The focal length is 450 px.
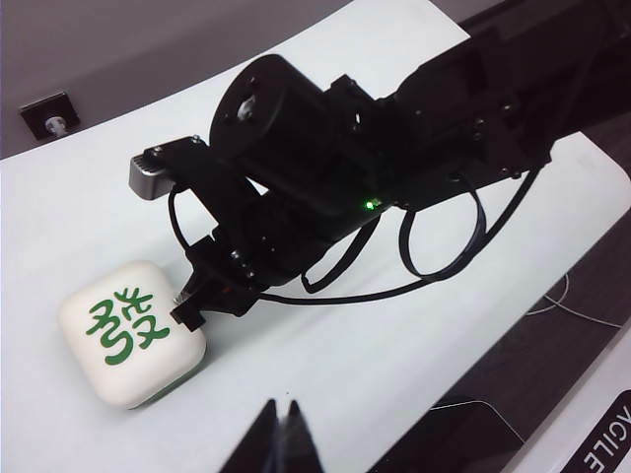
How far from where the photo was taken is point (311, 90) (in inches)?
8.42

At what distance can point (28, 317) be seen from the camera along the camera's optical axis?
1.295 feet

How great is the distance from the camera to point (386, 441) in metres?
0.389

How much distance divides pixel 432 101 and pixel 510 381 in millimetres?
1122

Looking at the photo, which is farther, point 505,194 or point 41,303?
point 505,194

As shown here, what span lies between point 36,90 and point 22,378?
24.13 inches

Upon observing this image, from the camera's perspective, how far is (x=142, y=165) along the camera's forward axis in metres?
0.295

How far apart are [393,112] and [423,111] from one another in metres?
0.019

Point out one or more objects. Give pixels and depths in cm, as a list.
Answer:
- block [134, 331]: 34.3 cm

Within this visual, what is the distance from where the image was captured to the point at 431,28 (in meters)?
0.645

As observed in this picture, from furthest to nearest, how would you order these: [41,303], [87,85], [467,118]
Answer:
1. [87,85]
2. [41,303]
3. [467,118]

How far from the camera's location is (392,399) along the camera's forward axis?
1.332 ft

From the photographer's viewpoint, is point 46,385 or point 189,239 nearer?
point 46,385

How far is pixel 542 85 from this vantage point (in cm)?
20.1

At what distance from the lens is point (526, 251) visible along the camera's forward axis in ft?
1.636

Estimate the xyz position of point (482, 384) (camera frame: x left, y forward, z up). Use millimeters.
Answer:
(-407, 1152, -377)

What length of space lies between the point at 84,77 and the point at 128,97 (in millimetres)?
109

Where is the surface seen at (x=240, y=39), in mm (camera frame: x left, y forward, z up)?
(185, 993, 437)
